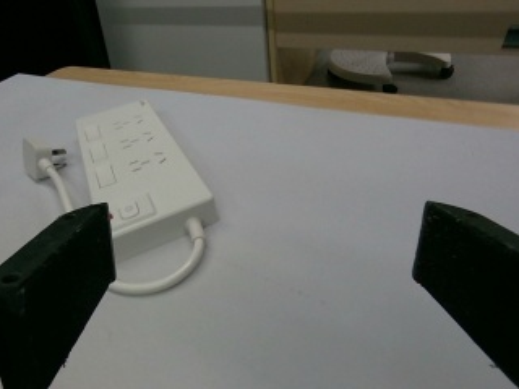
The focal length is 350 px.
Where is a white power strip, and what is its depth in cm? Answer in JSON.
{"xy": [143, 172], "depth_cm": 29.5}
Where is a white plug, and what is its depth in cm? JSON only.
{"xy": [41, 158], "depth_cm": 33.6}
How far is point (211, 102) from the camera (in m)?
0.441
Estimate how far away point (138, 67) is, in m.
1.736
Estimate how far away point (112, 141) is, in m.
0.342
